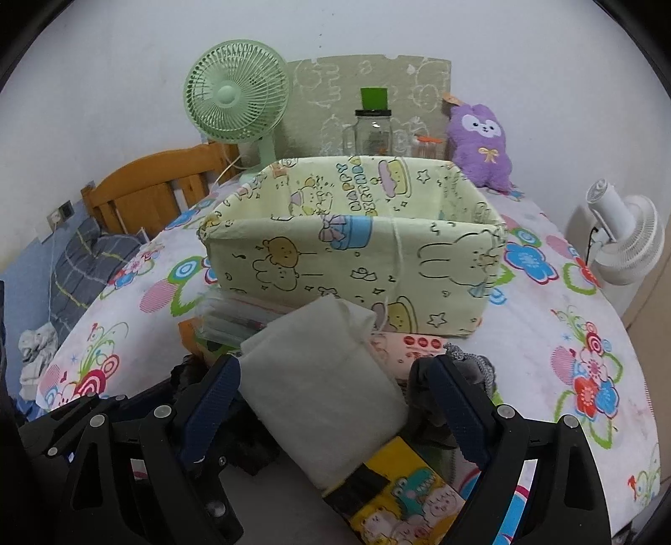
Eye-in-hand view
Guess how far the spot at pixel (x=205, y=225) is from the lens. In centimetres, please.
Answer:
The spot at pixel (x=205, y=225) sits about 15.0cm away.
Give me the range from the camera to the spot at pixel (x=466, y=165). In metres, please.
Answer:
Looks like 0.424m.
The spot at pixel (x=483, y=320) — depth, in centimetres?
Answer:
Roughly 19.4cm.
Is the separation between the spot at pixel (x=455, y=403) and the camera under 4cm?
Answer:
no
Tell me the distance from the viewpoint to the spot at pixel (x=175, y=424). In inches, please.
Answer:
About 2.4in from the camera.
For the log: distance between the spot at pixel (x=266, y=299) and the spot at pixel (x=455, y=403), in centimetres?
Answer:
~14.2cm
